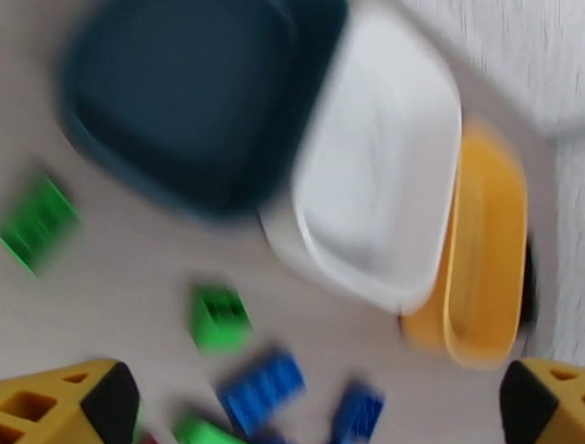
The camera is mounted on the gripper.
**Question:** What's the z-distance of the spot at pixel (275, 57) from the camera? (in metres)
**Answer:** 0.376

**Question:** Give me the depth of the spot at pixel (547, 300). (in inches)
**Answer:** 28.2

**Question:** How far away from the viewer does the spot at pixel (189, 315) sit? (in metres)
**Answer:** 0.310

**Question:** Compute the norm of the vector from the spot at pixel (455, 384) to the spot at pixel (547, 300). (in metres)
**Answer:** 0.332

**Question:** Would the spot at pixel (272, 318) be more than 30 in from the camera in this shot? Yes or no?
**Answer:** no

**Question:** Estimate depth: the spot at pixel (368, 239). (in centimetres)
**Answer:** 42.4

